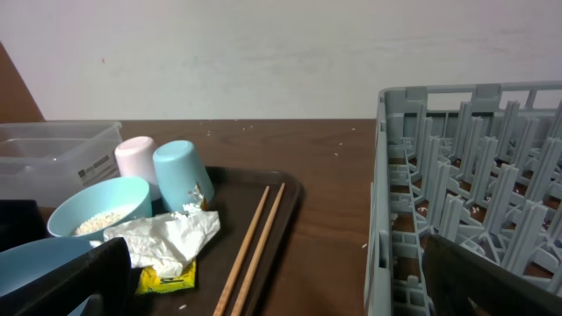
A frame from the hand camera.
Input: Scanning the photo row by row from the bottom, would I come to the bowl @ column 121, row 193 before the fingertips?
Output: No.
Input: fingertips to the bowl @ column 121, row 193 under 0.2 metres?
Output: No.
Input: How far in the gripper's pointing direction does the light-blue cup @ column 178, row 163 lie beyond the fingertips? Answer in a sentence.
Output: For the fingertips to be even with the light-blue cup @ column 178, row 163, the arm must advance 0.27 metres.
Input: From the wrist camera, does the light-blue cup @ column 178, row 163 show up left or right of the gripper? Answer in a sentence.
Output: To line up with the light-blue cup @ column 178, row 163, the gripper must shift left.
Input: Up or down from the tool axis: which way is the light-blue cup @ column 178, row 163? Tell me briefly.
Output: Move the gripper down.
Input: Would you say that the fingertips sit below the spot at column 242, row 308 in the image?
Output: No.
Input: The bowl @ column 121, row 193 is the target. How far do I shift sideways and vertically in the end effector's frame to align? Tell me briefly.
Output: It's 0.23 metres to the left and 0.15 metres down.
